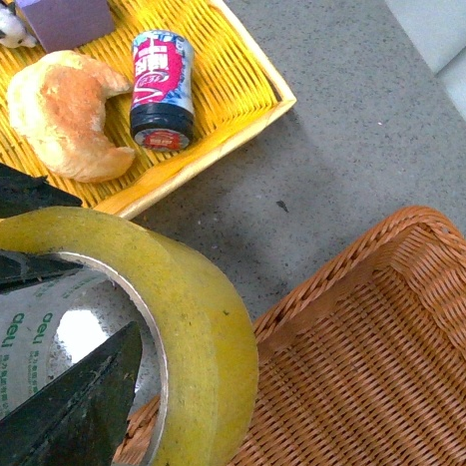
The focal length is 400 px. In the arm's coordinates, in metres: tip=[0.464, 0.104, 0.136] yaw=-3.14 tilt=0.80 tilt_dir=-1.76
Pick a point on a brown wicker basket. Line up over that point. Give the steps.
Brown wicker basket: at (370, 393)
Going straight down, the gripper lands at: (263, 337)
Offset right in the image ≈ 0.124 m
Offset up in the image ≈ -0.038 m
Image right, in the arm's axes = (cos(yaw), sin(yaw)) = (cos(-3.14), sin(-3.14)) = (-1.000, -0.002)
Image up, in the arm's axes = (-sin(yaw), cos(yaw)) = (0.002, -1.000)
Move = offset right × image right + offset up × image up = 0.124 × (-1.000, -0.002) + (-0.038) × (0.002, -1.000) = (-0.124, 0.038) m
New position = tip + move = (0.464, 0.104) + (-0.124, 0.038) = (0.340, 0.142) m
Length of the move = √((-0.124)² + 0.038²) = 0.130 m
Lined up already (within 0.02 m)? 0.130 ≥ 0.02, so no
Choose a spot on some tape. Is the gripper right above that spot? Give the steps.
Tape: at (193, 311)
Going straight down, the gripper lands at: (263, 337)
Offset right in the image ≈ -0.026 m
Offset up in the image ≈ 0.006 m
Image right, in the arm's axes = (cos(yaw), sin(yaw)) = (cos(-3.14), sin(-3.14)) = (-1.000, -0.002)
Image up, in the arm's axes = (-sin(yaw), cos(yaw)) = (0.002, -1.000)
Move = offset right × image right + offset up × image up = -0.026 × (-1.000, -0.002) + 0.006 × (0.002, -1.000) = (0.026, -0.006) m
New position = tip + move = (0.464, 0.104) + (0.026, -0.006) = (0.490, 0.098) m
Length of the move = √(0.026² + (-0.006)²) = 0.027 m
Lined up (within 0.02 m)? 0.027 ≥ 0.02, so no
